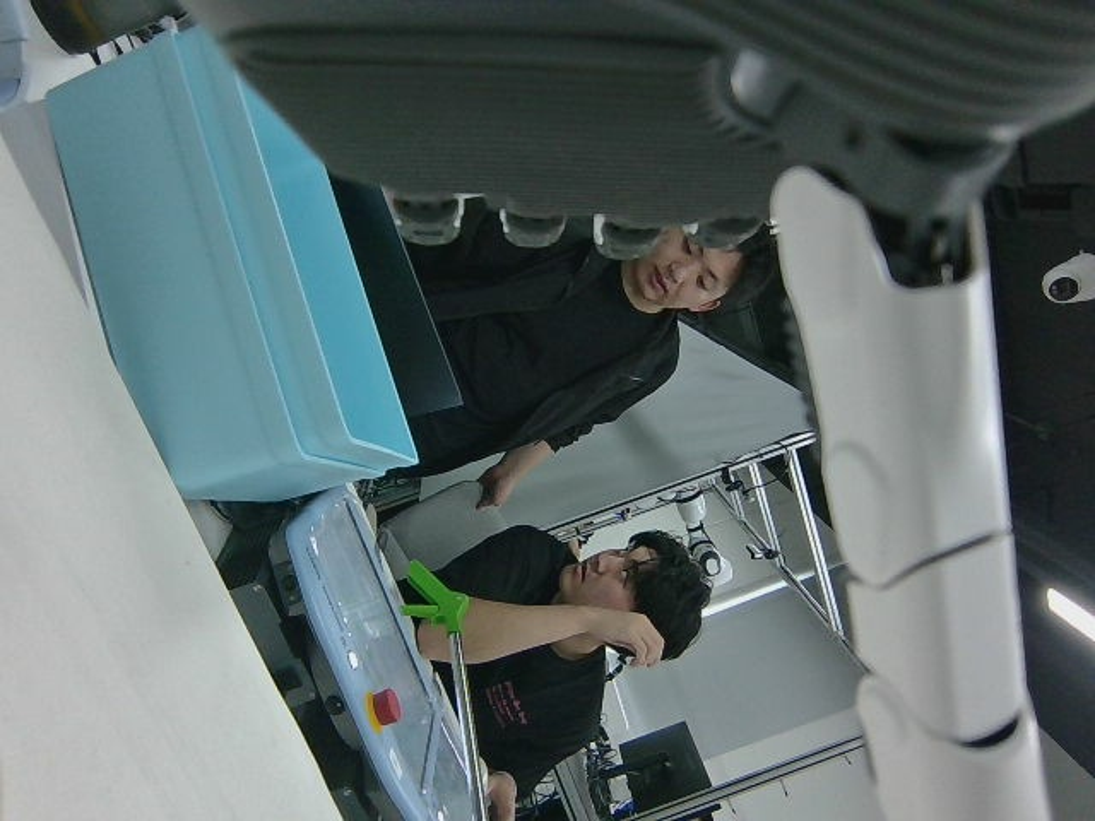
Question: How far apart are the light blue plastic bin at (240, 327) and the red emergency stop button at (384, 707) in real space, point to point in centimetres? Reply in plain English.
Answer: Around 35.3 cm.

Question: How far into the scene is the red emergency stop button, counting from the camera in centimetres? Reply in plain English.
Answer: 67.7 cm or so.

